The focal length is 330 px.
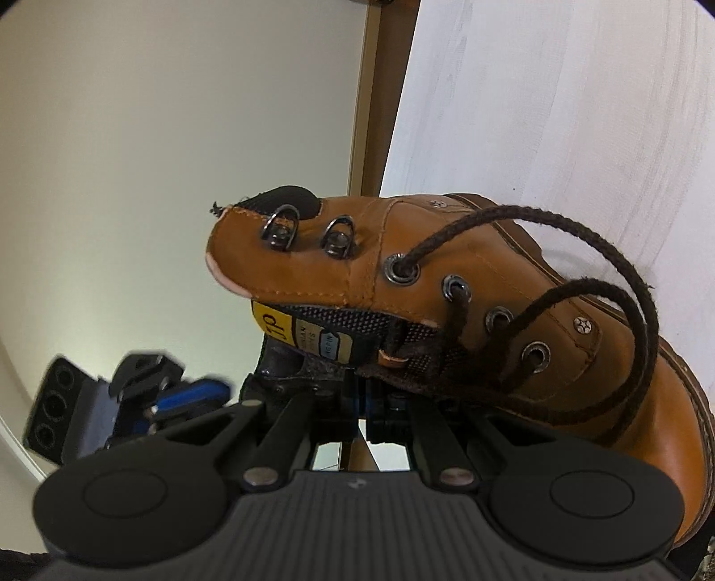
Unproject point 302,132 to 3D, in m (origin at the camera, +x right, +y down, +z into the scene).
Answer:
(-0.301, -0.879, 1.509)

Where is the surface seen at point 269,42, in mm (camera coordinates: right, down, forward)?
(-440, -1255, 1165)

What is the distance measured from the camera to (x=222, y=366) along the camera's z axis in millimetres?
2008

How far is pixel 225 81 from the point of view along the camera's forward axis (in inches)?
46.81

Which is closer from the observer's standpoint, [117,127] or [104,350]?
[117,127]

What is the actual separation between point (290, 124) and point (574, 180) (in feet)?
5.385

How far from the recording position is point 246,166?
4.830 feet

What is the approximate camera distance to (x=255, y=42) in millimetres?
1138

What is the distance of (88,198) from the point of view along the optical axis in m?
1.120

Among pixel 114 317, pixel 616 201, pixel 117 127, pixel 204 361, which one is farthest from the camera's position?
pixel 204 361

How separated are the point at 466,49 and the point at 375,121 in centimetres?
163.9

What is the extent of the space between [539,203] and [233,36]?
5.444 feet

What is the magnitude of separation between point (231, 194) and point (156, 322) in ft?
2.810

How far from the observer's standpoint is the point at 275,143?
4.839 feet

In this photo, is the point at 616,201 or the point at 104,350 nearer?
the point at 616,201

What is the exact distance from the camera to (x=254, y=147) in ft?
4.720

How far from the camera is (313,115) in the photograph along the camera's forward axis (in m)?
1.481
